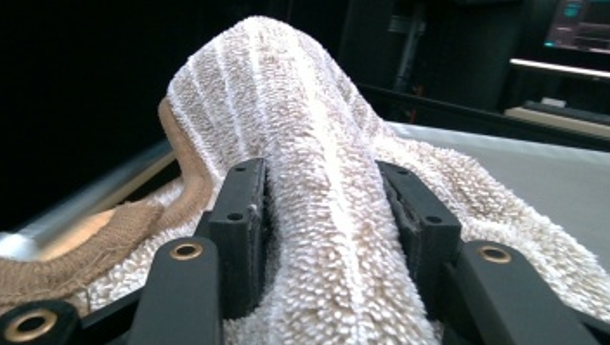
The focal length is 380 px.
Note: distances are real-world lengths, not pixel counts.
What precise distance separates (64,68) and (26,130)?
0.196m

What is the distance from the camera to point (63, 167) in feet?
3.561

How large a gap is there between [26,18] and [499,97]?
60.77 inches

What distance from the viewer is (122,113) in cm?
118.2

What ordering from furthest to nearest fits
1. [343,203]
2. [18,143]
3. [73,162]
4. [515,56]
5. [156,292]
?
[515,56] > [73,162] > [18,143] > [343,203] > [156,292]

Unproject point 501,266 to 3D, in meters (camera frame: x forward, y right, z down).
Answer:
(0.068, 0.035, 0.017)

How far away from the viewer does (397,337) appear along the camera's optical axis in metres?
0.063

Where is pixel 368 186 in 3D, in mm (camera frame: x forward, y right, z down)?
(91, 15, 3)

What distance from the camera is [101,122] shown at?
113.3 cm

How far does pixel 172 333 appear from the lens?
5.2 cm

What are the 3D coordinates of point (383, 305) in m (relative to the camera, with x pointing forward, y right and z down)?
(0.066, 0.014, 0.023)

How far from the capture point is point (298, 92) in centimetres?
13.6

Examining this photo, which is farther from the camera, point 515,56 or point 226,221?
point 515,56

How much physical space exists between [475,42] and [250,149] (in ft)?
5.833

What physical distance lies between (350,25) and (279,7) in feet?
0.914

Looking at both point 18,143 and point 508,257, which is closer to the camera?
point 508,257

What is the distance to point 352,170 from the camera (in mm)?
93

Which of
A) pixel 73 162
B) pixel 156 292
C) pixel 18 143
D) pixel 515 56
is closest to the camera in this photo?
pixel 156 292

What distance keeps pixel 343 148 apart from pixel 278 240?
0.108 ft

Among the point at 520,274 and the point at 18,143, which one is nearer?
the point at 520,274

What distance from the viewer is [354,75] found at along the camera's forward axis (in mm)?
1536

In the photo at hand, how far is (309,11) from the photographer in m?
1.452

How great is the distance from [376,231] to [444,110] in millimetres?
1169
